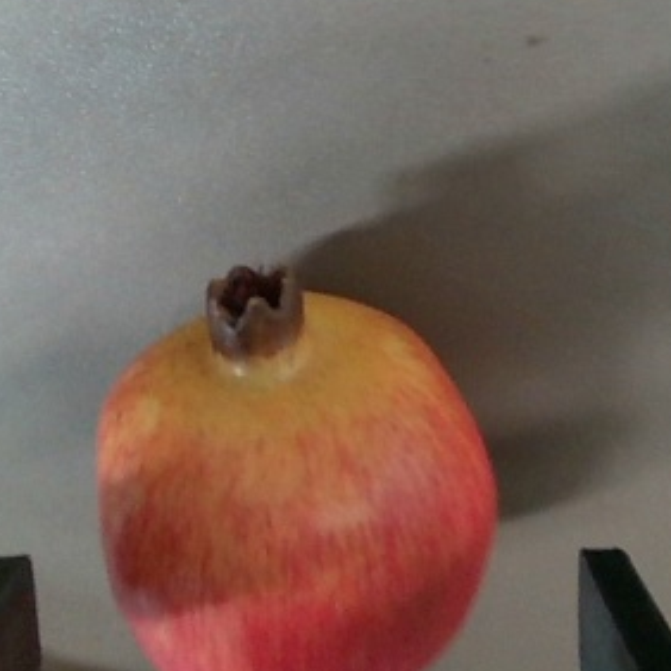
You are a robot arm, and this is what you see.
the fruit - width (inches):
3
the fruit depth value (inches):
6
